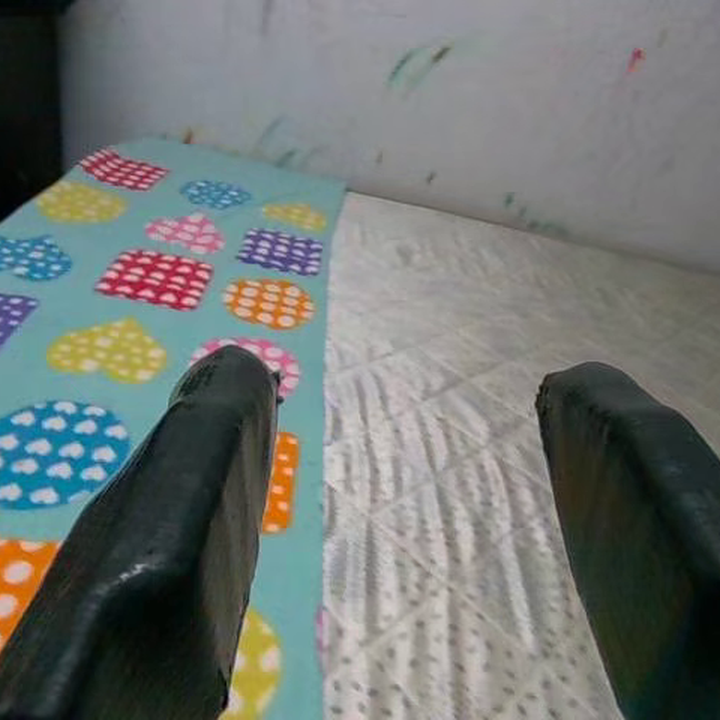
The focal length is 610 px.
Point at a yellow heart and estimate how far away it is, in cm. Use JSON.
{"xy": [116, 348], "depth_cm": 70.4}
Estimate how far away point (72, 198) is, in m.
0.96
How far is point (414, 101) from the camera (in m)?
1.28
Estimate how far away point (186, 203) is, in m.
1.06
